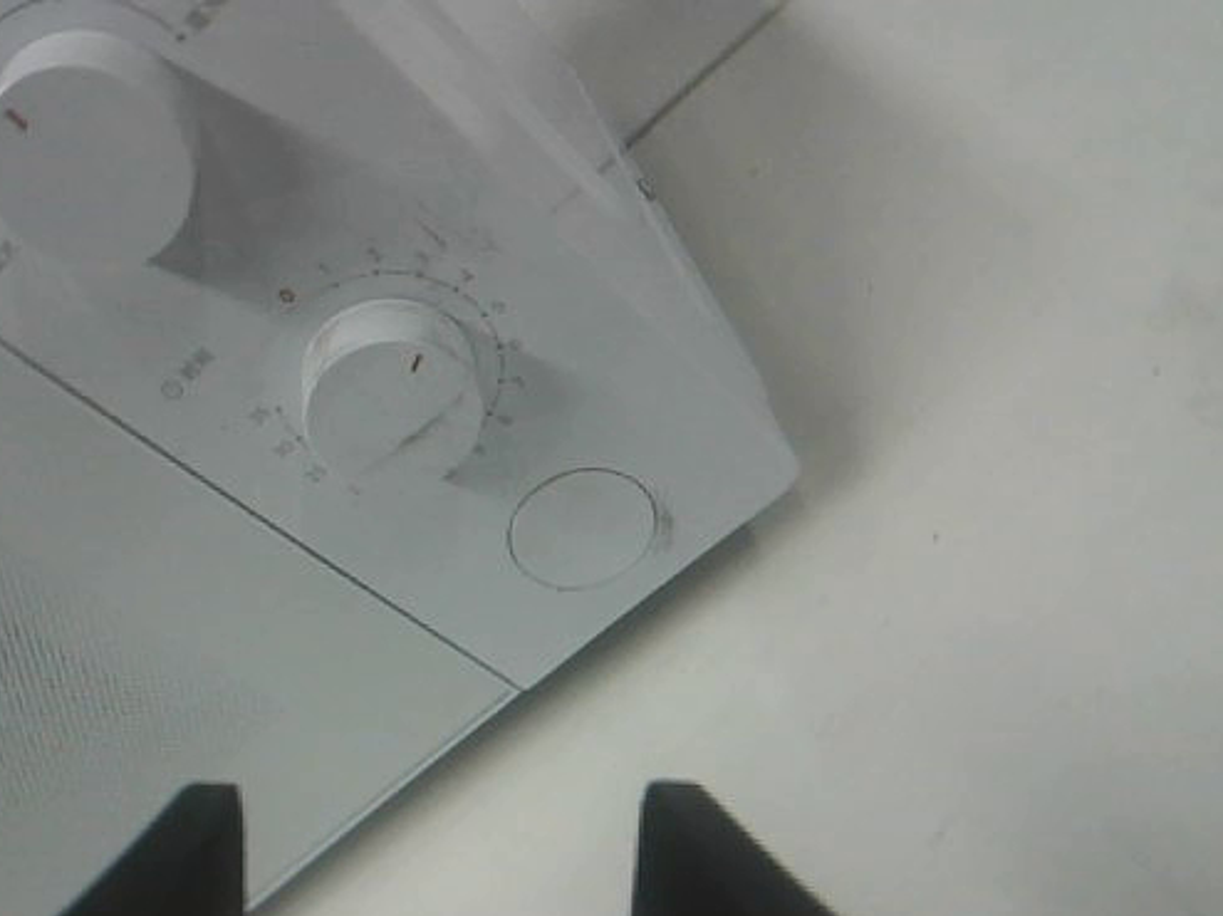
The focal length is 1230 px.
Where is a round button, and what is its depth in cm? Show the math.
Location: (585, 526)
Edge pixels: (514, 563), (650, 495)
Size in the image = sqrt((650 - 514)^2 + (563 - 495)^2) = 152 px
True size: about 3.5 cm
Depth = focal length * true size / size in the image = 1230 * 3.5 / 152 = 28.3 cm
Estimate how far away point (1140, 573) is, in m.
0.23
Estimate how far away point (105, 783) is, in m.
0.33
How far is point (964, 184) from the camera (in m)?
0.33
